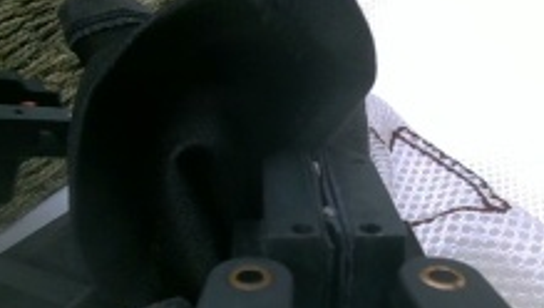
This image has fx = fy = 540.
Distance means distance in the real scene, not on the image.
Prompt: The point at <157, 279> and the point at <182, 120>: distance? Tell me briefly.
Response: Somewhere around 3 cm.

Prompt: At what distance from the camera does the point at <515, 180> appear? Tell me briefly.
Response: Depth: 26 cm.

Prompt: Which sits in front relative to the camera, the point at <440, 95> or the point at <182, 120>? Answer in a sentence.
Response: The closer one is the point at <182, 120>.

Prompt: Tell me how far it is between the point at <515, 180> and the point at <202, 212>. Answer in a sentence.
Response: I get 20 cm.

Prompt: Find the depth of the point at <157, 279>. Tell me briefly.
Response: Roughly 11 cm from the viewpoint.

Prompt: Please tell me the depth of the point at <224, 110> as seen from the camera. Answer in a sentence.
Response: It's 10 cm away.

